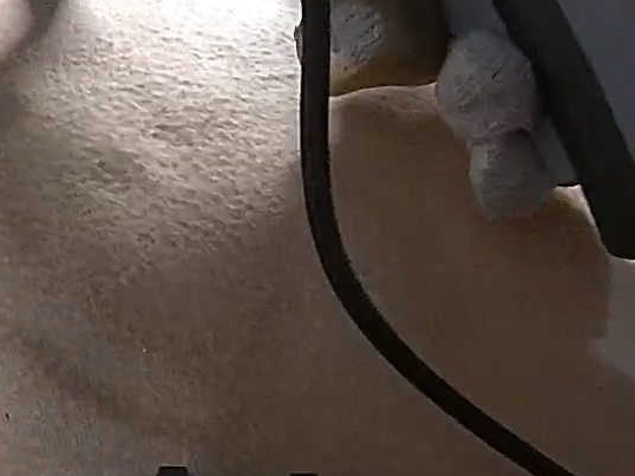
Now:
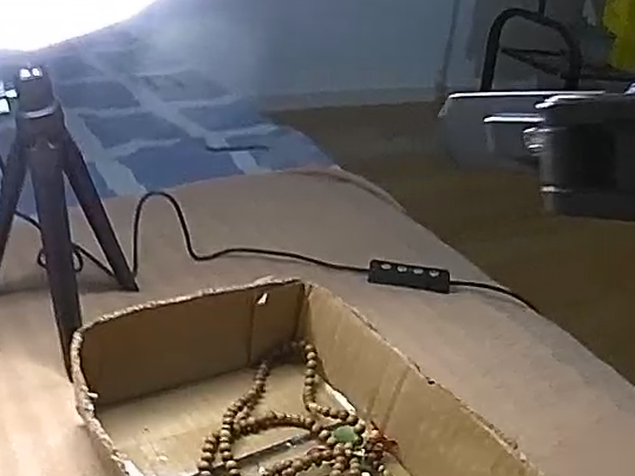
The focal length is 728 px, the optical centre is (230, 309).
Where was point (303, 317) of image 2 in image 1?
out of view
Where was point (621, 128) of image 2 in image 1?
moved
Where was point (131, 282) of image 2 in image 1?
out of view
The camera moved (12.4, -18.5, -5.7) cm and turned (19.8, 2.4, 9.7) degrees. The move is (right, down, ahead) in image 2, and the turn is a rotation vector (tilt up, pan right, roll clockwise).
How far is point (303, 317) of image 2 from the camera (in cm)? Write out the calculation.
Same point in image 1: out of view, so can't triangulate
Depth ≈ 48.7 cm
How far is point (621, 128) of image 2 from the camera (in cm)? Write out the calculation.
Same point in image 1: it moved, so can't triangulate
Depth ≈ 9.8 cm
